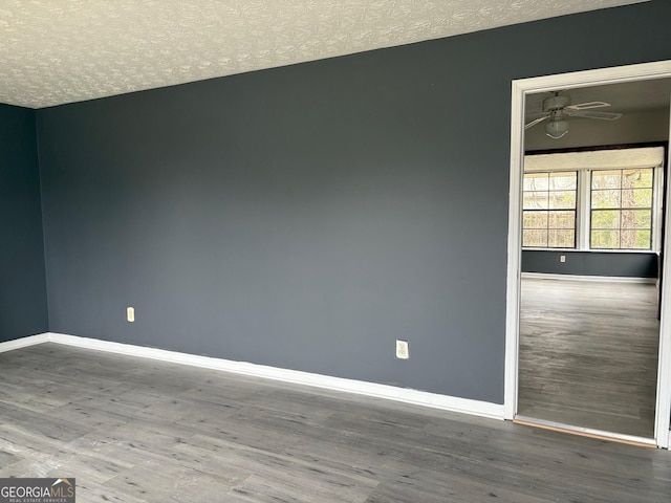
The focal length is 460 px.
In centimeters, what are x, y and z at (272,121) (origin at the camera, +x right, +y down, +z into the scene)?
(-50, -102, 360)

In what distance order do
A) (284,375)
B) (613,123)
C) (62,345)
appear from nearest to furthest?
(284,375) → (62,345) → (613,123)

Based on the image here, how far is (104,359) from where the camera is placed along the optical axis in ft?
14.1

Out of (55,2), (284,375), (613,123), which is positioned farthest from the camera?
(613,123)

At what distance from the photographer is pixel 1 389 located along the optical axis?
3559 millimetres

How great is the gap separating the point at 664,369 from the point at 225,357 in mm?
3101

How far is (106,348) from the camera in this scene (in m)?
4.61

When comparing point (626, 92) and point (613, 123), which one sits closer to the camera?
point (626, 92)

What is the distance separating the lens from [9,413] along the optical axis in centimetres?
312

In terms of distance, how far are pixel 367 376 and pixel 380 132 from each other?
1740mm

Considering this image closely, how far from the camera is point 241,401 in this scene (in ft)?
10.7

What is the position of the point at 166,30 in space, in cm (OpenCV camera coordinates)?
(-103, -134, 279)

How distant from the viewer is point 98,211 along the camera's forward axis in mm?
4570

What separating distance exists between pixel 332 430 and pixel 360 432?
0.55 feet

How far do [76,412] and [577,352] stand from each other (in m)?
4.19

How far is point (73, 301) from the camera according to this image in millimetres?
4820

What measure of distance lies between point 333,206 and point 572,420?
211 centimetres

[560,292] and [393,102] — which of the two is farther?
[560,292]

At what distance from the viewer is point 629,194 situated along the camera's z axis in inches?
330

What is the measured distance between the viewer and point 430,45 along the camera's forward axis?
299 cm

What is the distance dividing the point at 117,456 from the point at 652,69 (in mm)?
3572

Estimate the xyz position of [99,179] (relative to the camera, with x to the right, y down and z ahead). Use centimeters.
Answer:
(-233, -71, 453)

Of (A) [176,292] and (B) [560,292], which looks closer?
(A) [176,292]
